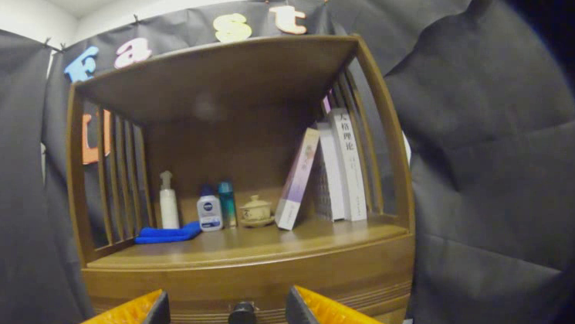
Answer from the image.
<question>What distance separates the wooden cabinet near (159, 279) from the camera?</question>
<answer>276mm</answer>
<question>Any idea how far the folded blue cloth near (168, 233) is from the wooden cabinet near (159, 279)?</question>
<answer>224mm</answer>
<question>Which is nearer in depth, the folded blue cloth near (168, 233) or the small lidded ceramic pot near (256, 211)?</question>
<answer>the folded blue cloth</answer>
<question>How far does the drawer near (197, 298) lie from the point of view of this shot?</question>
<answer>278mm</answer>
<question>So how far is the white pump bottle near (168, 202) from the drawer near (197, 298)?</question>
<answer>376mm</answer>
